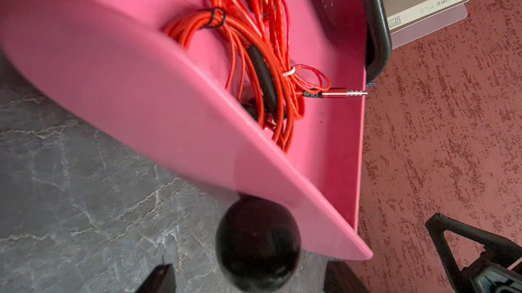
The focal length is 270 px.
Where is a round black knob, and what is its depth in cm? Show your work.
Pixel: (257, 233)
Endpoints: (216, 237), (299, 255)
Apparent size = √((299 - 216)² + (255 - 237)²) = 85 px
Physical size ≈ 2.8 cm
Depth = focal length · physical size / apparent size = 270 · 2.8 / 85 = 8.9 cm
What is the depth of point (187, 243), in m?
0.227
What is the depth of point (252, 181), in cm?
8.3
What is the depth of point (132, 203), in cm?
19.2
